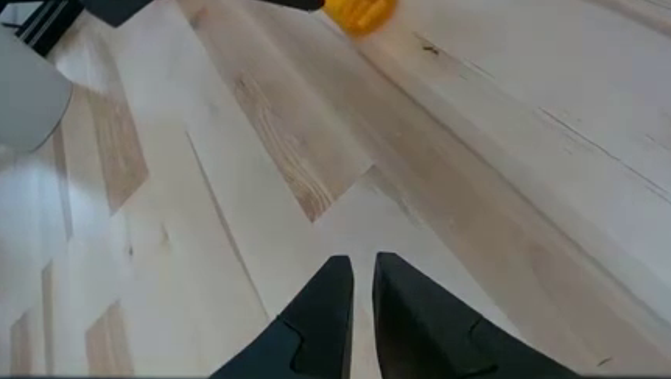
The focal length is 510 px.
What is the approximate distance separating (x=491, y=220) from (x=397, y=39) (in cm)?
11.9

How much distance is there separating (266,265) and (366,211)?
6.1 centimetres

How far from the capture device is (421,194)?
0.22 m

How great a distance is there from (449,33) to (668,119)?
0.11 metres

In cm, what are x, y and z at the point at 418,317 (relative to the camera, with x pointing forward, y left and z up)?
(7.5, -1.2, -1.9)

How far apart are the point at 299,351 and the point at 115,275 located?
0.31 meters

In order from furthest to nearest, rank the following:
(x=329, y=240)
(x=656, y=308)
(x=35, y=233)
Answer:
(x=35, y=233)
(x=329, y=240)
(x=656, y=308)

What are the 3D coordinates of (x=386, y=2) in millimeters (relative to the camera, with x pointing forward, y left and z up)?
(275, -27, 101)

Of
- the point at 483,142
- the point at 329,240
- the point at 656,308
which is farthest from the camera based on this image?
the point at 329,240

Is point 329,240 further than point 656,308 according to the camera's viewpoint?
Yes

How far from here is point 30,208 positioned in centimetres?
46.6

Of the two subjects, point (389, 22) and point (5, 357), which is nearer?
point (389, 22)

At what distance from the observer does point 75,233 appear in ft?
1.28

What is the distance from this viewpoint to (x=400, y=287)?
88mm

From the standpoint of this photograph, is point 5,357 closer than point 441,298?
No

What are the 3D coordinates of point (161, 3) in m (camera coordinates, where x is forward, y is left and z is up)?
(0.487, 0.171, 0.181)

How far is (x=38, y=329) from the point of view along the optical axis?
36.4 centimetres

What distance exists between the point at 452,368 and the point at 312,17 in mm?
297

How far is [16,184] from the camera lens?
1.688 feet

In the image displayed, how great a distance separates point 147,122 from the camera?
0.40 metres

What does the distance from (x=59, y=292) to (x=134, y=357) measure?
0.405 ft

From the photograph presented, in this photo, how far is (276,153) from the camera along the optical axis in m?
0.29

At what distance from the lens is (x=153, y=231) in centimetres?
32.8
